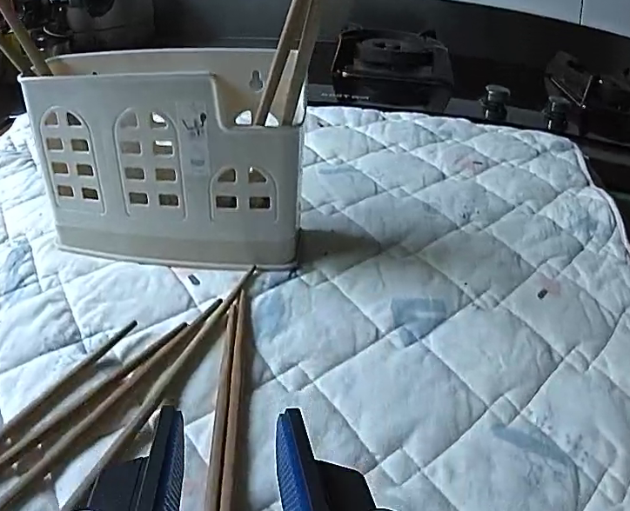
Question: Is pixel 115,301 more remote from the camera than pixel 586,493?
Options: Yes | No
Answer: Yes

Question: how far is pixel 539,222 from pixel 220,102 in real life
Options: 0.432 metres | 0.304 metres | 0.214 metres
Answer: 0.304 metres

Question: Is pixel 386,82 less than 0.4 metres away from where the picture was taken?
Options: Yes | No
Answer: No

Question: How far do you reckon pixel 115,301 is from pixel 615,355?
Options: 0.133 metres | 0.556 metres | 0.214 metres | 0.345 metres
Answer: 0.345 metres

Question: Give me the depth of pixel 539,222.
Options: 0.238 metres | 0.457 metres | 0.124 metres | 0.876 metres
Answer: 0.457 metres

